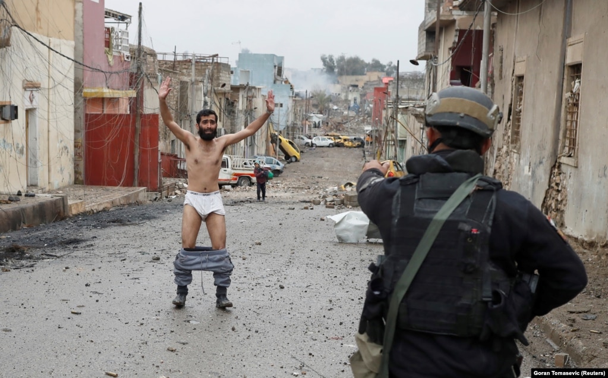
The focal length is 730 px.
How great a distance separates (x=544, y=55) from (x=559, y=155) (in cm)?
235

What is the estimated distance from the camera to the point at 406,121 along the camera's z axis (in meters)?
46.8

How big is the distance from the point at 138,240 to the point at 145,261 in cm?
228

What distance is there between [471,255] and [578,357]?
3877 millimetres

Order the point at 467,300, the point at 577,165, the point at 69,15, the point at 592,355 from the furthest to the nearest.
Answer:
the point at 69,15, the point at 577,165, the point at 592,355, the point at 467,300

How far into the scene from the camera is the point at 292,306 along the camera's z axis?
7.51 meters

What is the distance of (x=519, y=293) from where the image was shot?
275 centimetres

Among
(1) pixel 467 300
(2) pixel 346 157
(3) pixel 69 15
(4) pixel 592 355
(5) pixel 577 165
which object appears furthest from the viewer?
(2) pixel 346 157

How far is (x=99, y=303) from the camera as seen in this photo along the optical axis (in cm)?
723

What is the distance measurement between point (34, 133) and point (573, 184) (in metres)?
16.6

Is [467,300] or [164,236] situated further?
[164,236]

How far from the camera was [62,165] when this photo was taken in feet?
81.6

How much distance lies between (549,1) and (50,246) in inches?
377

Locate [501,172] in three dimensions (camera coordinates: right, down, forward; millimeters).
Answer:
(4800, -390, 17812)

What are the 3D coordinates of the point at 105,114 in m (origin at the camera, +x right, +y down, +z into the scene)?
(-7.58, -2.84, 27.97)

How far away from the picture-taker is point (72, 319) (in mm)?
6598

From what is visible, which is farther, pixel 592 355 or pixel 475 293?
pixel 592 355

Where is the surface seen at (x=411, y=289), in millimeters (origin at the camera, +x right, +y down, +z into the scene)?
(401, 373, 2732)

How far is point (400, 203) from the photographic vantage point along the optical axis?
2.79 meters

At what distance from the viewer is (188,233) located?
7.27m

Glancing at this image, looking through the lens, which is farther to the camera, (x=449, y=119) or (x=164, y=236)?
(x=164, y=236)

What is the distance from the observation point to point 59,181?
2462cm

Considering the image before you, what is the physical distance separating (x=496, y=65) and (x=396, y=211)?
16694 mm
